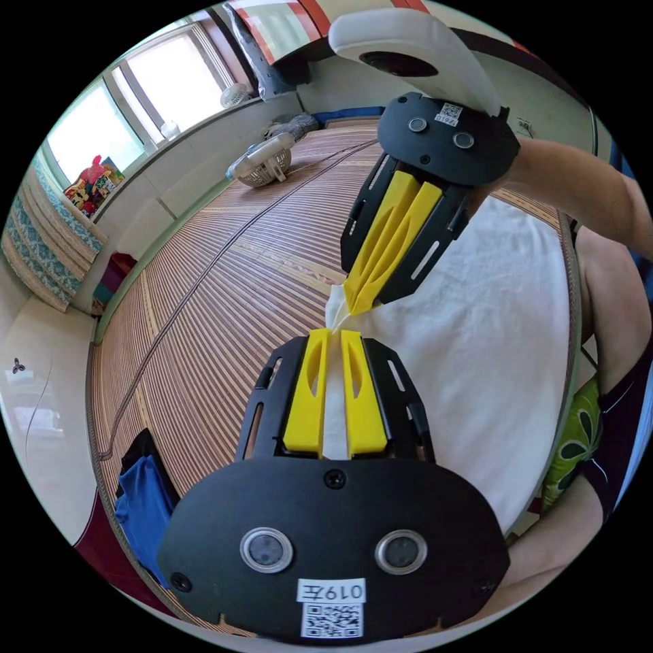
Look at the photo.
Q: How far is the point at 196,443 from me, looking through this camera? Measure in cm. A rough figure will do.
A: It's roughly 25 cm from the lens.
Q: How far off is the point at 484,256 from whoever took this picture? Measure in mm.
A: The point at 484,256 sits about 253 mm away.
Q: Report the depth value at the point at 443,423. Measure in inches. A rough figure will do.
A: 7 in, roughly.
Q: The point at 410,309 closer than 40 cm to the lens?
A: Yep.
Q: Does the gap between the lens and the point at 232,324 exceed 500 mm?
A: Nope.
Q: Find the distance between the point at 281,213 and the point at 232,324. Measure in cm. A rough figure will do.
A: Estimated: 34 cm.
